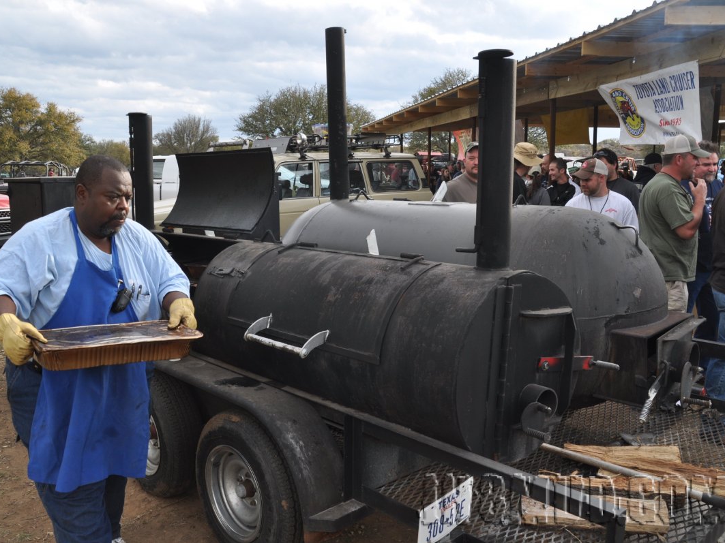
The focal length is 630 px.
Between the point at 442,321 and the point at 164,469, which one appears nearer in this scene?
the point at 442,321

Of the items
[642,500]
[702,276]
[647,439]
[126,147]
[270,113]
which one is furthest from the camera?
[126,147]

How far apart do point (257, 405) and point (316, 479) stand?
0.44 metres

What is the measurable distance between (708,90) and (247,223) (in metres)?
7.29

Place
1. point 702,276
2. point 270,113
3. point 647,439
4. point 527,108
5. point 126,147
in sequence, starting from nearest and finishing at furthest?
point 647,439, point 702,276, point 527,108, point 270,113, point 126,147

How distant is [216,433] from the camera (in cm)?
308

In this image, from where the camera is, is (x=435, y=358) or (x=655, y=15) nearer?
(x=435, y=358)

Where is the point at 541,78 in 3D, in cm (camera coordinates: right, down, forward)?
(274, -297, 975)

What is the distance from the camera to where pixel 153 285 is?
283 centimetres

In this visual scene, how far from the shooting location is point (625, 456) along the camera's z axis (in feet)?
9.04

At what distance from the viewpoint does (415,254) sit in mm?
3083

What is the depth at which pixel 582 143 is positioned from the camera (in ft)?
49.9

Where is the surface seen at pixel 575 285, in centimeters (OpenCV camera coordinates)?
(104, 7, 309)

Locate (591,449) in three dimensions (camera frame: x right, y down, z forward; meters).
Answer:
(1.02, 0.79, 2.84)

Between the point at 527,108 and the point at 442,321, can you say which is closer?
the point at 442,321

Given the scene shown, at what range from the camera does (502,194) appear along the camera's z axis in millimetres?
2539

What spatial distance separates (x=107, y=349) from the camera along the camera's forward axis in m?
2.32

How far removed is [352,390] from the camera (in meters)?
2.72

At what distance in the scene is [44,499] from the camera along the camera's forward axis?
2.63 metres

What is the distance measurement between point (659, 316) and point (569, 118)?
38.6 ft

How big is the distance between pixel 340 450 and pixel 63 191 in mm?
4443

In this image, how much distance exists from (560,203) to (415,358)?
209 inches

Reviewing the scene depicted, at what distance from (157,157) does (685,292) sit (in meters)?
13.9
